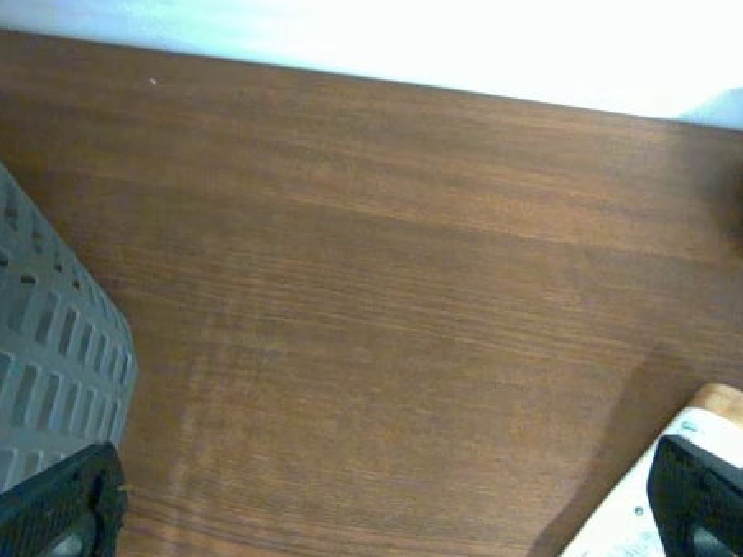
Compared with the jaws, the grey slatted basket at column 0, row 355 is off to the left.
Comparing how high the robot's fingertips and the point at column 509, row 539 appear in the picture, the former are higher.
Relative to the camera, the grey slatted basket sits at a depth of 22.2 cm.
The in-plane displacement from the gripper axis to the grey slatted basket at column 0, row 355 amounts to 16.3 cm to the left and 5.3 cm down.
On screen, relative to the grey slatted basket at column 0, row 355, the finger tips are lower.
